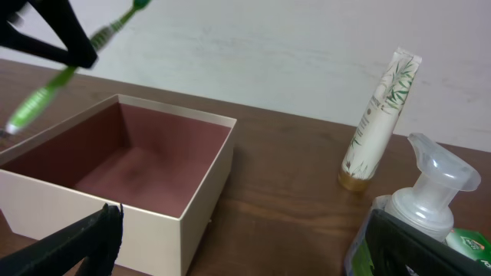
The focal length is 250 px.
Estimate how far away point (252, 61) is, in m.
0.561
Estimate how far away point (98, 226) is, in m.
0.079
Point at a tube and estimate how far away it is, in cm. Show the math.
Location: (369, 142)
Opposite edges: (348, 189), (408, 52)
Apparent size = √((408 - 348)² + (189 - 52)²) = 150 px
Physical size ≈ 20.4 cm
Depth = focal length · physical size / apparent size = 250 · 20.4 / 150 = 34.0 cm
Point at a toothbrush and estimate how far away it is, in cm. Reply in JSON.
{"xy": [36, 103], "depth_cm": 18.6}
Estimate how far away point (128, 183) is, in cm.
34.0
